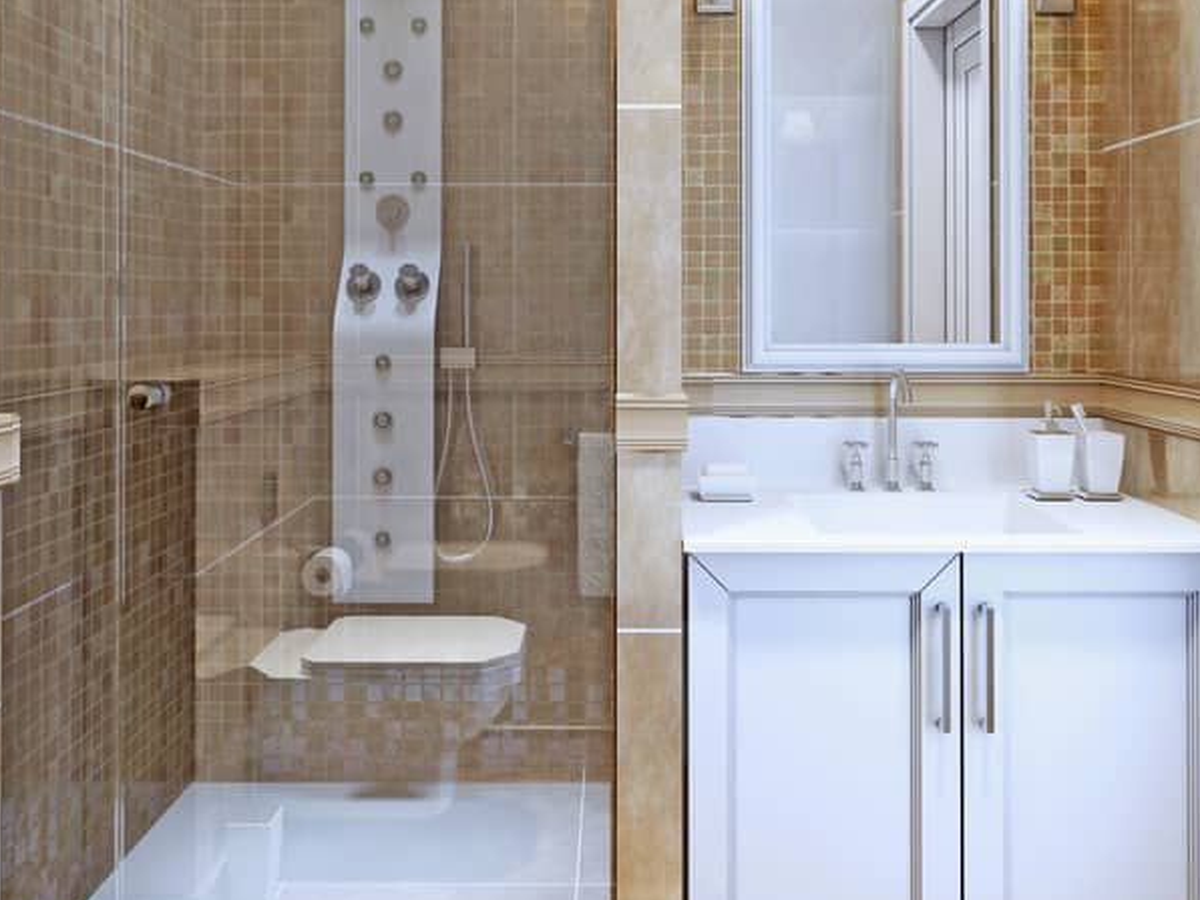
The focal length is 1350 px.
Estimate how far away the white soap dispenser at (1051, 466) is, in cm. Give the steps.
Edge pixels: (1051, 424), (1051, 500)
Real size ≈ 13.4 cm
Apparent size = 500 - 424 = 76 px
Distance = focal length * real size / apparent size = 1350 * 13.4 / 76 = 238.0 cm
